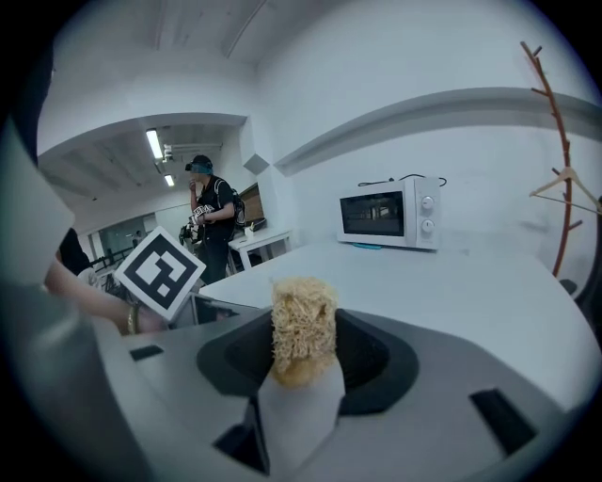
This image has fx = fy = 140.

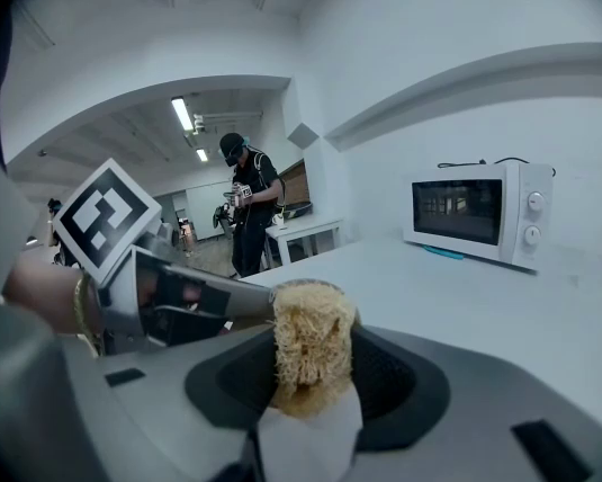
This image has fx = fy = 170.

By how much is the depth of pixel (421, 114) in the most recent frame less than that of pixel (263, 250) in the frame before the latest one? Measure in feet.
4.5 ft
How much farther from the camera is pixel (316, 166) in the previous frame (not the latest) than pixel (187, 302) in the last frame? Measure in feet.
3.7 ft
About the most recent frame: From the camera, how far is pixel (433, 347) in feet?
0.2 ft
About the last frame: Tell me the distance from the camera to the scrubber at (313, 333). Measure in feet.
0.3 ft
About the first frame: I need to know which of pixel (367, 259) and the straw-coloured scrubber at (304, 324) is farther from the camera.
pixel (367, 259)
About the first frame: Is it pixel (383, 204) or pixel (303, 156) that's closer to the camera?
pixel (383, 204)
